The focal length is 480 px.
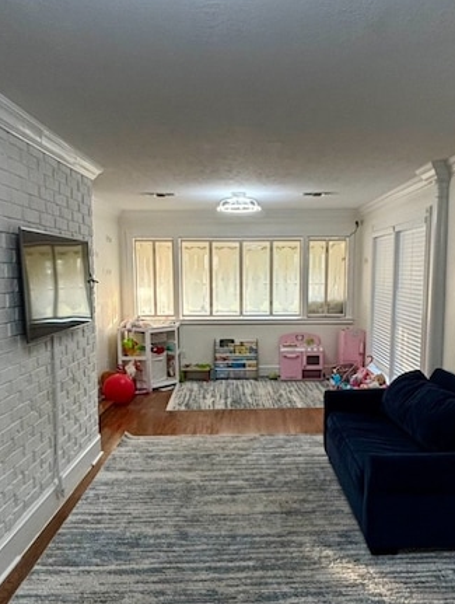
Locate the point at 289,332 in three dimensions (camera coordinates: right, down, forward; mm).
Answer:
(939, 481, 7140)

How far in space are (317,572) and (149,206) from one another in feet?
17.2

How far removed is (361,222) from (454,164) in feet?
10.3

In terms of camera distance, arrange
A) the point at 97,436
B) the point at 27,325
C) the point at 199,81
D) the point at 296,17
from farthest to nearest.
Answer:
the point at 97,436 → the point at 27,325 → the point at 199,81 → the point at 296,17

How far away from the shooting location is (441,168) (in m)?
3.83

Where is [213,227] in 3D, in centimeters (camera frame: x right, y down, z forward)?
(-18, -106, 711)

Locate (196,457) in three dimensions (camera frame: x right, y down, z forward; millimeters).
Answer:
(-249, 1315, 3992)

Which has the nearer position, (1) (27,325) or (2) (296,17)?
(2) (296,17)

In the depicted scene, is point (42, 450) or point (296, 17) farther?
point (42, 450)

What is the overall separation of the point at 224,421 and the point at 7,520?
275 cm

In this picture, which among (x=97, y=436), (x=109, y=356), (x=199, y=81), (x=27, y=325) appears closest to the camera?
(x=199, y=81)

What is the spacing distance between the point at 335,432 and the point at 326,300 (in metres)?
3.86

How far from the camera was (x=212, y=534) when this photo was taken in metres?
2.77

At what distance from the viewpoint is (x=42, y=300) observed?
284cm

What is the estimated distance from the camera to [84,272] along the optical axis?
3555 mm

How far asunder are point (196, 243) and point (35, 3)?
5632 mm

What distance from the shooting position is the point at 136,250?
721 centimetres

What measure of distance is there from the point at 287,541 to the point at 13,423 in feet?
5.46

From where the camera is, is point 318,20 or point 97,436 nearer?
point 318,20

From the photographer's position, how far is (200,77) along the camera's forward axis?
6.98 feet

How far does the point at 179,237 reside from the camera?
7.13 metres

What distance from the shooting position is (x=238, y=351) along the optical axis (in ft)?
23.2

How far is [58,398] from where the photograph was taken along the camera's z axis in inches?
127
